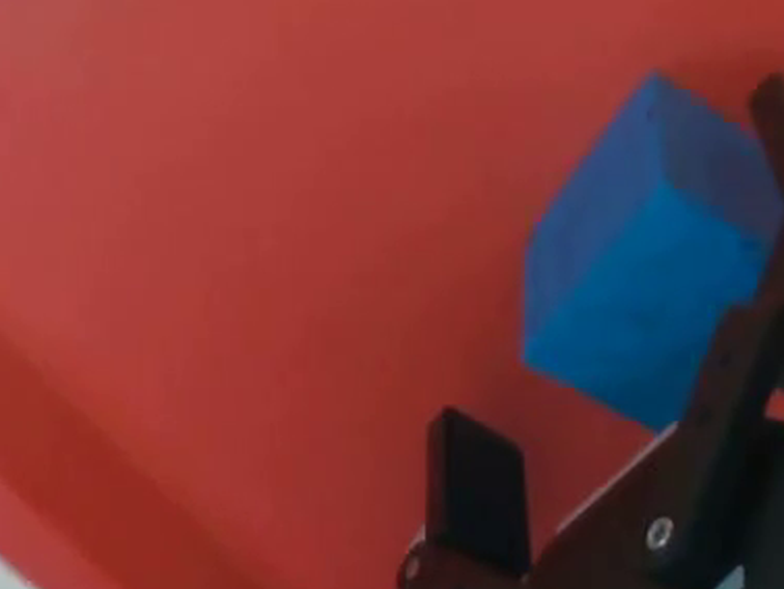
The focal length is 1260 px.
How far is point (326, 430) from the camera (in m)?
0.341
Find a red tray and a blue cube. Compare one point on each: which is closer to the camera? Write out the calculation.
Red tray: pixel (133, 235), depth ~ 30.5 cm
Blue cube: pixel (650, 243), depth ~ 22.6 cm
Comparison: 22.6 < 30.5
Closer to the camera: blue cube
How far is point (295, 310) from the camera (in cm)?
31.6
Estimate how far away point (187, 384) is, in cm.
33.5
